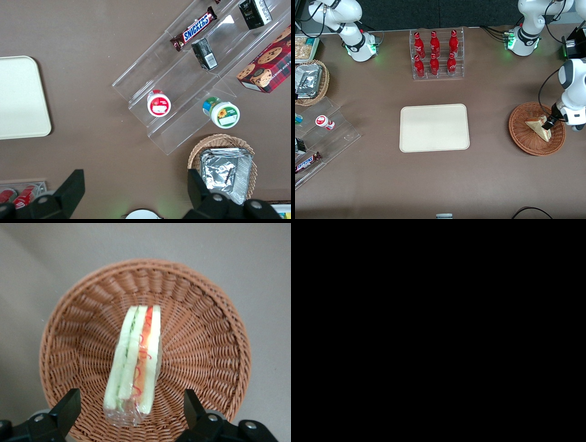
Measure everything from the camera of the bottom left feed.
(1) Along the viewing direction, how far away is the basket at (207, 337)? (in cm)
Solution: roughly 28.3 centimeters
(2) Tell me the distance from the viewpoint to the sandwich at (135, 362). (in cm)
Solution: roughly 19.5 centimeters
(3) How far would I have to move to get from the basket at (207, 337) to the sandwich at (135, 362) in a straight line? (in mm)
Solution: roughly 143 millimeters
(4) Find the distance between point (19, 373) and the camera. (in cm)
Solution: roughly 30.1 centimeters
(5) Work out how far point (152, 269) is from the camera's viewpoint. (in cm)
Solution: roughly 23.1 centimeters
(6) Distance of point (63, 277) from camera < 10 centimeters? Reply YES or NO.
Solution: NO
